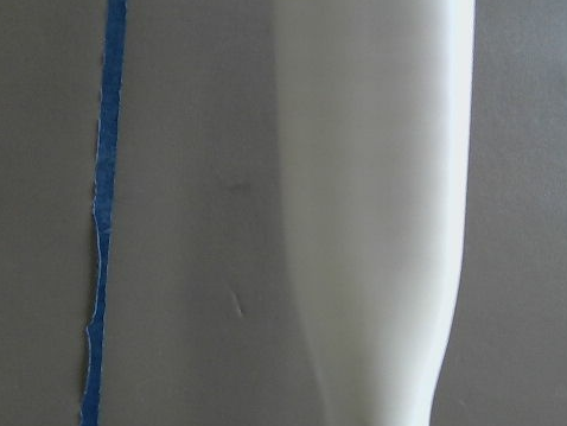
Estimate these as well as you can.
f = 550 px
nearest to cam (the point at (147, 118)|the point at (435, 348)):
the point at (435, 348)
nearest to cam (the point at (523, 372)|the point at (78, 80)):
the point at (78, 80)
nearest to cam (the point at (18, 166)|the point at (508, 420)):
the point at (18, 166)
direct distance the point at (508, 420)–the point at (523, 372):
34 mm
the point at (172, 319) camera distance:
317 mm
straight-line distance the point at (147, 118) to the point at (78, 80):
39 mm
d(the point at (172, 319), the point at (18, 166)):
116 mm
